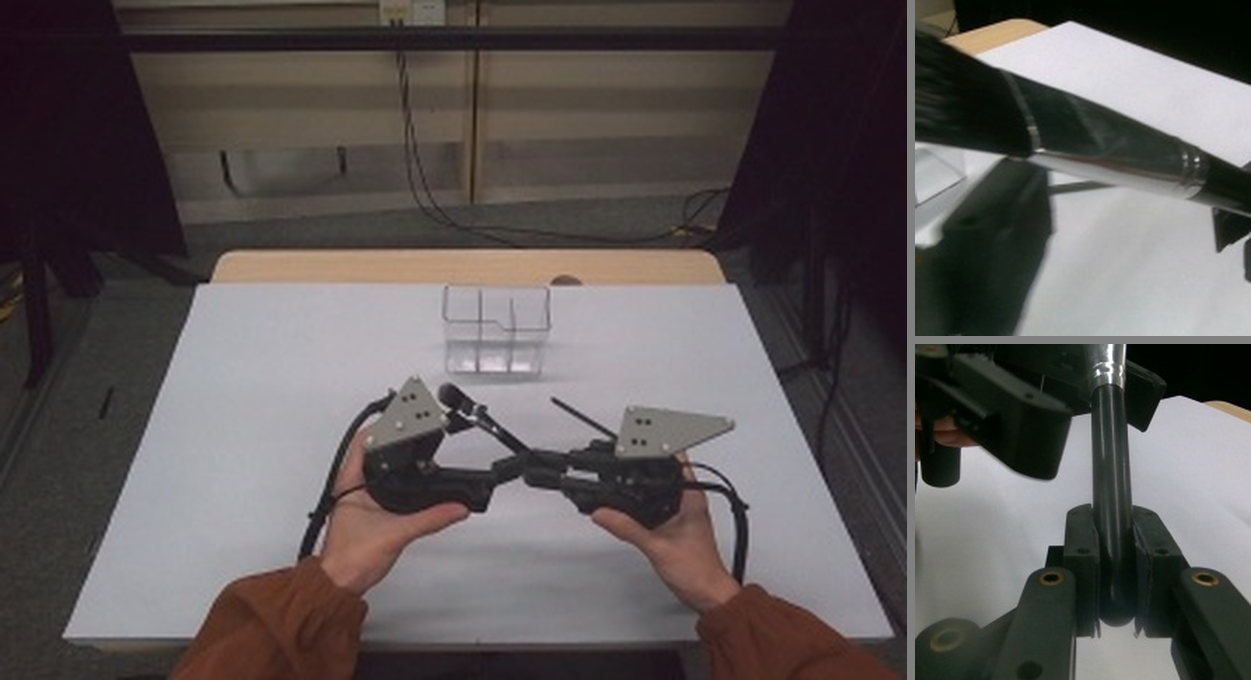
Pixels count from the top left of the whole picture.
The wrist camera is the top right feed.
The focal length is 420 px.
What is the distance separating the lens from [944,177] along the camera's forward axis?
12.00 inches

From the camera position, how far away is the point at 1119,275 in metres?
0.259

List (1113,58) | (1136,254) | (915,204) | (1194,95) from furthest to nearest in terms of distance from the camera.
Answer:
(1113,58), (1194,95), (915,204), (1136,254)

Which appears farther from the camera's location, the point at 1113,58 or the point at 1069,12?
the point at 1069,12

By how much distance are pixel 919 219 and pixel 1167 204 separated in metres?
0.170

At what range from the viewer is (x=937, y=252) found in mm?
70

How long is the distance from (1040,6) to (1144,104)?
1.055 meters

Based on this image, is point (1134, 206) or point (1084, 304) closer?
point (1084, 304)

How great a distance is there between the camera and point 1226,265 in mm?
266

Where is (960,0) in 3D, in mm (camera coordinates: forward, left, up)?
(1287, 365, 505)

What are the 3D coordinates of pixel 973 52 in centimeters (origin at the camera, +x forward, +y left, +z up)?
(52.9, 13.3, 14.3)

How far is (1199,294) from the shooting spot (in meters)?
0.248

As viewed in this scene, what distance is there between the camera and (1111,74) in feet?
1.535

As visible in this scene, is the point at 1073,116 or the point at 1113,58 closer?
the point at 1073,116

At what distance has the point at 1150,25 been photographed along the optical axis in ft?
3.563

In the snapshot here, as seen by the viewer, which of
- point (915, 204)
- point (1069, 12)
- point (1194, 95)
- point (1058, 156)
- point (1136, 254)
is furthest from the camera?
point (1069, 12)

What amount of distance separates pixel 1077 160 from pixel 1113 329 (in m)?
0.195

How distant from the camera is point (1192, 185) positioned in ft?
0.266

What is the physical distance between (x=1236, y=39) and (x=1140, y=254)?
0.826m

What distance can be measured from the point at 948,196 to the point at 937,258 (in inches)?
9.76

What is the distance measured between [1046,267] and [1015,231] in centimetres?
19.7

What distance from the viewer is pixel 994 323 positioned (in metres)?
0.071

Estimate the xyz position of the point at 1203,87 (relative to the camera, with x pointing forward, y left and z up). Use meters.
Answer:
(0.456, -0.138, 0.092)
